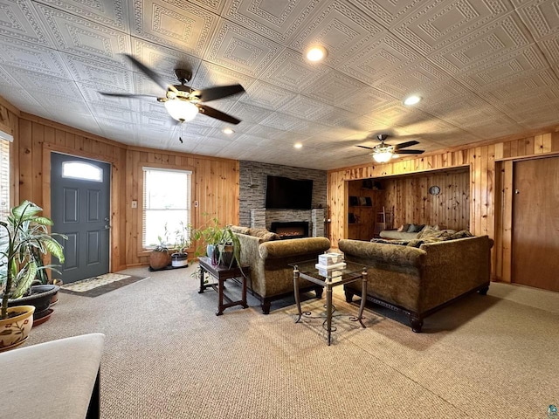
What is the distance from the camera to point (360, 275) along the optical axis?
2.54 m

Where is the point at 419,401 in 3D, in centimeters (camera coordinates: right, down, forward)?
(91, 124, 154)

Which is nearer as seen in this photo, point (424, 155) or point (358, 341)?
point (358, 341)

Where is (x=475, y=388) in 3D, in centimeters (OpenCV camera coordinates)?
(137, 125, 166)

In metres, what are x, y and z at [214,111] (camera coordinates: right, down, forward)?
(-0.69, -1.04, 2.52)

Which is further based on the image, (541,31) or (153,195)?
(153,195)

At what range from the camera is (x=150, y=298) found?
3.32 metres

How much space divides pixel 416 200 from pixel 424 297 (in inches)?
237

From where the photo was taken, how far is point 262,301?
9.37 ft

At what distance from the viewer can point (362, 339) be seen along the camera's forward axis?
2.29 m

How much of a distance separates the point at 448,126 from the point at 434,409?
11.7 feet

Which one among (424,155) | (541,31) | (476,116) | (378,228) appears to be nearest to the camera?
(541,31)

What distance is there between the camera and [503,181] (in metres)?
4.19

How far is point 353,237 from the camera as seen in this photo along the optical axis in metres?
8.13

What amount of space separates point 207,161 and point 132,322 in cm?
401

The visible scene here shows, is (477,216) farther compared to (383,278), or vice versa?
(477,216)

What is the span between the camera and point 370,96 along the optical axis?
2.65m

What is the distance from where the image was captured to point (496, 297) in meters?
3.46

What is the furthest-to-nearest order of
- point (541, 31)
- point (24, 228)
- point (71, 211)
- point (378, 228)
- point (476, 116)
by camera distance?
point (378, 228) → point (71, 211) → point (476, 116) → point (24, 228) → point (541, 31)

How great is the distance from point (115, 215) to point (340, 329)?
4.61 m

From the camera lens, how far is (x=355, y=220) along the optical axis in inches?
319

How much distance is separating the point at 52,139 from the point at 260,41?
3858 millimetres

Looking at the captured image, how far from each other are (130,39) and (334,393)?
293 centimetres
